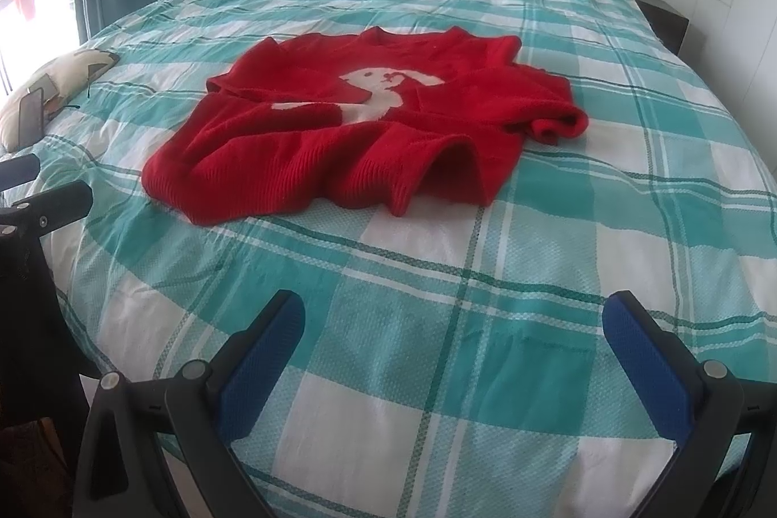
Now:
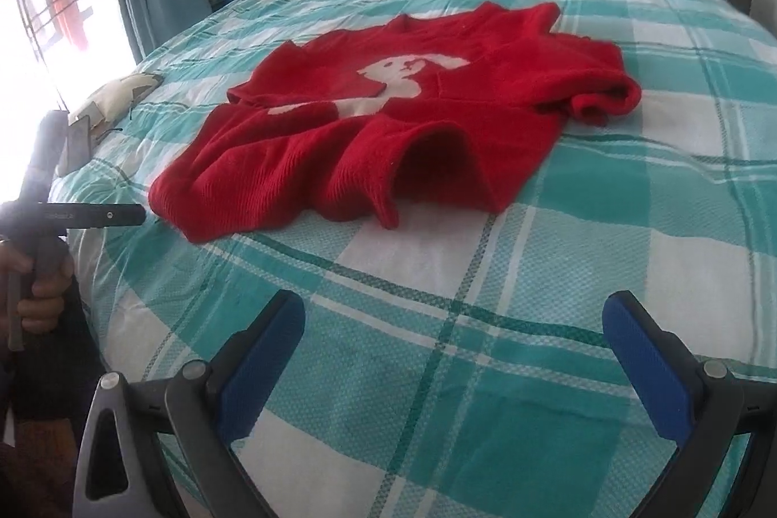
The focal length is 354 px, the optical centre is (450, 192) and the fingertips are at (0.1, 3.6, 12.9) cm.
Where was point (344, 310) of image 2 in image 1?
[375, 279]
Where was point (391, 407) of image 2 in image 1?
[424, 355]
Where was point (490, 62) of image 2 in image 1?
[462, 84]
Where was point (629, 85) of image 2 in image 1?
[579, 115]
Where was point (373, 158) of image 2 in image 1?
[406, 160]
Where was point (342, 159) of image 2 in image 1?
[365, 157]
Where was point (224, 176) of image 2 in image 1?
[234, 164]
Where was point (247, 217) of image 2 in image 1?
[264, 202]
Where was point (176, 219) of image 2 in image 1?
[179, 203]
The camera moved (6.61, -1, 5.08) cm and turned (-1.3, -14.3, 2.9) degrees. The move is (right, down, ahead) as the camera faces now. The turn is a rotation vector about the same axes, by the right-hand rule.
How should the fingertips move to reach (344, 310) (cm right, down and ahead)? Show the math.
Match in image 1: (375, 279)
Lens distortion: small
Corrected for the turn = (375, 279) rotated by (1.3, 14.3, -2.9) degrees = (469, 270)
Disparity in x = 469 - 344 = 125 px
Pixels from centre = 469 - 450 = 19 px
Depth = (focal length * move right - pixels from centre * move ahead) / disparity = (354 * 6.61 - 19 * 5.08) / 125 = (2339.94 - 96.52) / 125 = 2243.42 / 125 = 17.9 cm
Right of the camera ≈ -5.8 cm
Down from the camera ≈ 6.4 cm
Offset = (right, down, depth) - fingertips = (-5.8, 6.4, 17.9) - (0.1, 3.6, 12.9) = (-5.9, 2.8, 5.0) cm
Would the fingertips close on that exact spot? no
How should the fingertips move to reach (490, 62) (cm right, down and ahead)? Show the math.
Match in image 1: (462, 84)
Lens distortion: small
Corrected for the turn = (462, 84) rotated by (1.3, 14.3, -2.9) degrees = (547, 68)
Disparity in x = 547 - 490 = 57 px
Pixels from centre = 547 - 450 = 97 px
Depth = (focal length * move right - pixels from centre * move ahead) / disparity = (354 * 6.61 - 97 * 5.08) / 57 = (2339.94 - 492.76) / 57 = 1847.18 / 57 = 32.4 cm
Right of the camera ≈ 3.8 cm
Down from the camera ≈ -12.6 cm
Offset = (right, down, depth) - fingertips = (3.8, -12.6, 32.4) - (0.1, 3.6, 12.9) = (3.7, -16.2, 19.5) cm
Would the fingertips close on that exact spot? no
